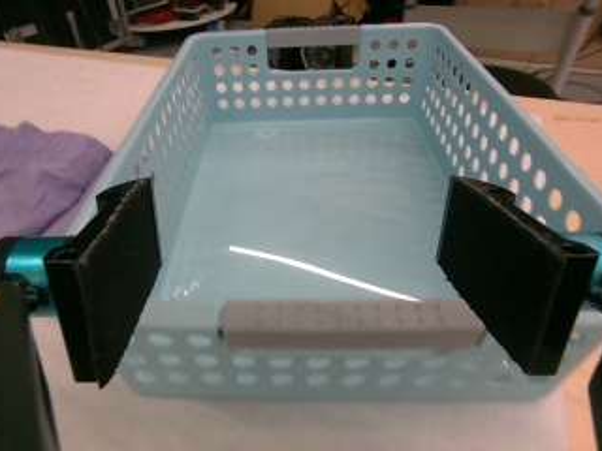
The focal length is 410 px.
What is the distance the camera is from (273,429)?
0.177 metres

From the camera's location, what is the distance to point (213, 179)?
0.321 metres

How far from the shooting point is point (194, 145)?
12.84 inches

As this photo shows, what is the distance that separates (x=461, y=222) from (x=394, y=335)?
0.055 metres

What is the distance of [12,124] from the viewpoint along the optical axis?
1.315 feet

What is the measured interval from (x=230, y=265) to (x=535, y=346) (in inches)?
7.58

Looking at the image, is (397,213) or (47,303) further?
(397,213)

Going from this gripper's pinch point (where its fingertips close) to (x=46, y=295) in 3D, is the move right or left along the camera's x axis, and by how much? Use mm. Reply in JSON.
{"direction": "left", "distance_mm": 47}

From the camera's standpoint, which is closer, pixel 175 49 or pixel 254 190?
pixel 254 190

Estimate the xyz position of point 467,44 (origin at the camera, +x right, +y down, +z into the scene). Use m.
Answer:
(0.655, -0.720, 1.671)

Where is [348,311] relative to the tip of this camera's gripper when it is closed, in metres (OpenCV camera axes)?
(0.017, 0.023, 0.032)

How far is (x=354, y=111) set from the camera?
0.391 m

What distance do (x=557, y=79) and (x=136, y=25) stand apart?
218.4cm

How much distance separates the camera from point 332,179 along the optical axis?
1.054 ft

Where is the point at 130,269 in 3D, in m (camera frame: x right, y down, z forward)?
(-0.037, 0.010, 0.086)

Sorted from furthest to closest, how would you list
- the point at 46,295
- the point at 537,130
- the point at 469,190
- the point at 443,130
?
the point at 443,130
the point at 537,130
the point at 469,190
the point at 46,295

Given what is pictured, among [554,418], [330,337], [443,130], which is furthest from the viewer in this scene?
[443,130]

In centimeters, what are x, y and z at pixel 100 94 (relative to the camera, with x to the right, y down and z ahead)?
(-23.2, -15.2, 45.4)

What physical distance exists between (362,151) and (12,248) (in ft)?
0.999

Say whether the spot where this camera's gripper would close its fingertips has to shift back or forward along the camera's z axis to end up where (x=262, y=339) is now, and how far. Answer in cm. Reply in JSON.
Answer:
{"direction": "forward", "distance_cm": 2.9}

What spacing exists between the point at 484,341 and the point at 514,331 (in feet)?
0.202

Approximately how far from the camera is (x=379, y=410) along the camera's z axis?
0.184 meters

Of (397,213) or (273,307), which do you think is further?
(397,213)

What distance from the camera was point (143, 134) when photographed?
0.227 metres

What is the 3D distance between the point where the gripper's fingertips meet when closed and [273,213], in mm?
179

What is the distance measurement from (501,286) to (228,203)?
0.231 metres

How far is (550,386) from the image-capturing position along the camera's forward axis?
0.597ft
